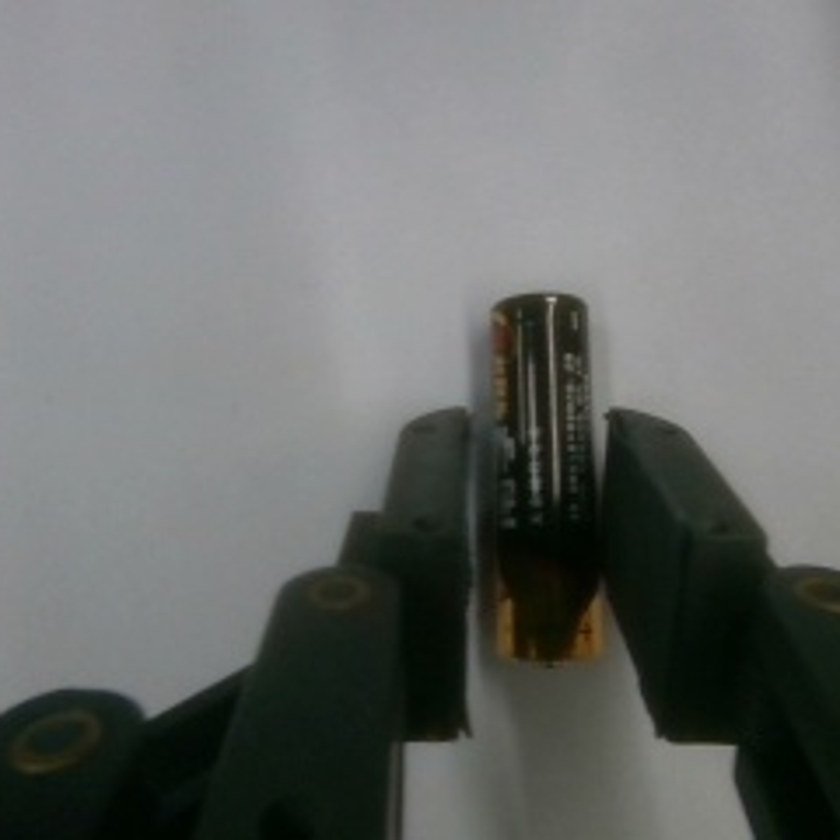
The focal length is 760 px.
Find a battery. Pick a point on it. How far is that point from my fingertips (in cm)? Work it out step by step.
Where the fingertips would meet: pixel (528, 464), depth ≈ 11.2 cm
Battery: pixel (540, 477), depth ≈ 9.6 cm
Forward = object depth − fingertip depth = 9.6 − 11.2 = -1.6 cm
Right of the fingertips ≈ 0.0 cm
Down from the fingertips ≈ 0.1 cm
Total distance = √(forward² + right² + down²) = √((-1.6)² + 0.0² + 0.1²) = 1.6 cm
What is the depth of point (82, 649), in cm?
10.6
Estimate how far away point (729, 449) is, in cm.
11.4
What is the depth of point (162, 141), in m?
0.118
